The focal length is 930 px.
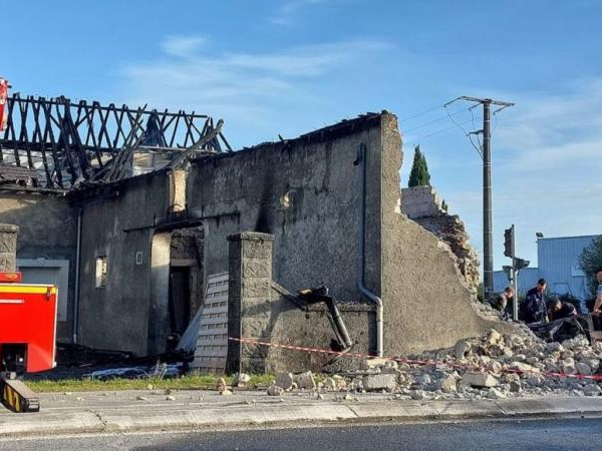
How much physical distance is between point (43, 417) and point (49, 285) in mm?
1336

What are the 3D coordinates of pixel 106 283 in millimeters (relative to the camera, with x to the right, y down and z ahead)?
(-5200, 1545, 24794)

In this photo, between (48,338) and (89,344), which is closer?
(48,338)

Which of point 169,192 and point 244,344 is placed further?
point 169,192

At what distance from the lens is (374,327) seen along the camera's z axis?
15.8 m

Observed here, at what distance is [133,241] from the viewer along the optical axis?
23.5 metres

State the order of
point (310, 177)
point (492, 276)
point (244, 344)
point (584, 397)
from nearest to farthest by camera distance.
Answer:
point (584, 397)
point (244, 344)
point (310, 177)
point (492, 276)

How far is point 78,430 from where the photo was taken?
9139 mm

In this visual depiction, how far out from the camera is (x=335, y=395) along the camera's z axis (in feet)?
39.4

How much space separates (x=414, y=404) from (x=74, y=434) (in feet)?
13.6

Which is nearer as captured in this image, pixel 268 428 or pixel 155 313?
pixel 268 428

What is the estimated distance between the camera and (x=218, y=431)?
9392 millimetres

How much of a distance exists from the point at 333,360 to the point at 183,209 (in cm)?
779

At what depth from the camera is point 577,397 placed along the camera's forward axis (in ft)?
39.8

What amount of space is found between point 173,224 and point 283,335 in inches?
301

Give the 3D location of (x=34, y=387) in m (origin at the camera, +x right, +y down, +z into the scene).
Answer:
(-3.63, 2.21, 12.60)

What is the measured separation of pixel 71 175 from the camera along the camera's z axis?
34528mm

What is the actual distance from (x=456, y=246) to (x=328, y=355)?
6011mm

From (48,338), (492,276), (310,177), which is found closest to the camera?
(48,338)

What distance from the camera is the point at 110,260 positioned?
971 inches

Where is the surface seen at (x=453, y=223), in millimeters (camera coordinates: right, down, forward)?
(3363, -33, 20632)

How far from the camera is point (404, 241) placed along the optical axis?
16179mm

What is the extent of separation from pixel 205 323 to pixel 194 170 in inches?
221
